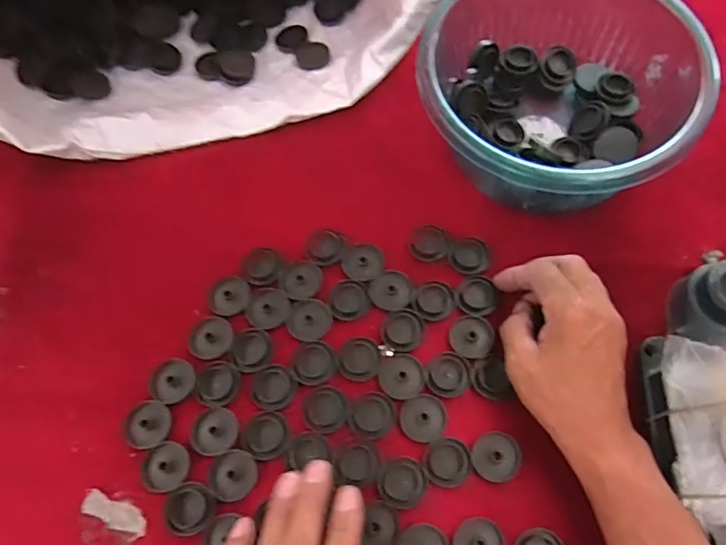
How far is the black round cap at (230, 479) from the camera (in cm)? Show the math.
Edges: (234, 449), (234, 502)
Actual size ~ 3.6 cm
Size in pixels = 502 - 449 = 53 px
Focal length ~ 520 px
Distance from the camera = focal length * actual size / size in pixels = 520 * 3.6 / 53 = 35.3 cm
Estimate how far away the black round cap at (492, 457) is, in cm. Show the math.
Edges: (470, 456), (521, 456)
Actual size ~ 3.6 cm
Size in pixels = 521 - 470 = 51 px
Distance from the camera = focal length * actual size / size in pixels = 520 * 3.6 / 51 = 36.7 cm
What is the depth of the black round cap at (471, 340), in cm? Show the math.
Edges: (447, 337), (495, 337)
Actual size ~ 3.6 cm
Size in pixels = 495 - 447 = 48 px
Distance from the camera = focal length * actual size / size in pixels = 520 * 3.6 / 48 = 39.0 cm
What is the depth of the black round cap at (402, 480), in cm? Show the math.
Edges: (402, 458), (402, 509)
Actual size ~ 3.5 cm
Size in pixels = 509 - 458 = 51 px
Distance from the camera = focal length * actual size / size in pixels = 520 * 3.5 / 51 = 35.7 cm
